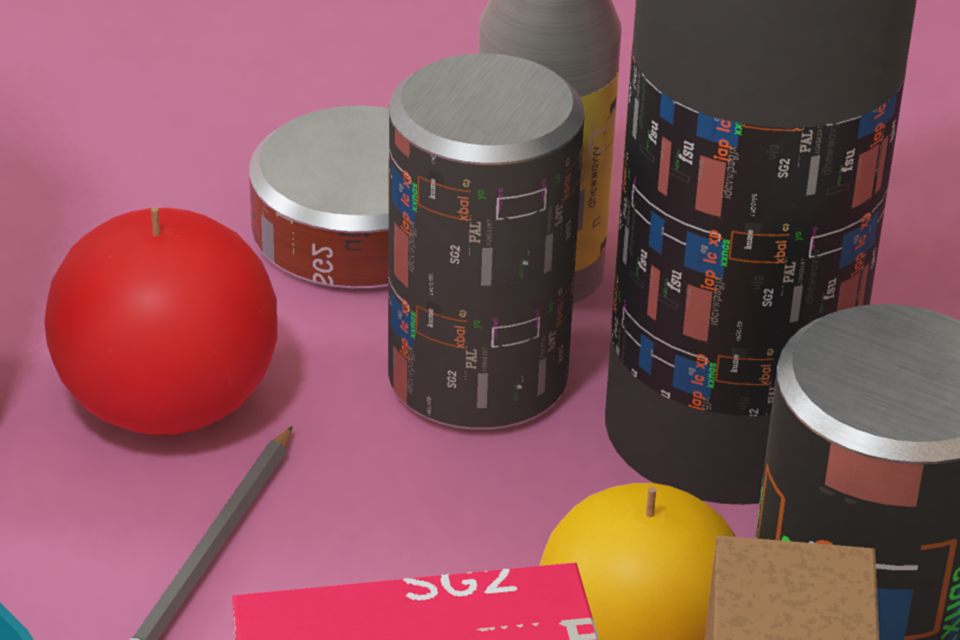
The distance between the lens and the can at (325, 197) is 922mm.
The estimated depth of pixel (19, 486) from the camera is 839mm.
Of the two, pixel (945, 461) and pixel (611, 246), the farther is pixel (611, 246).
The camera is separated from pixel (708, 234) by 777mm.
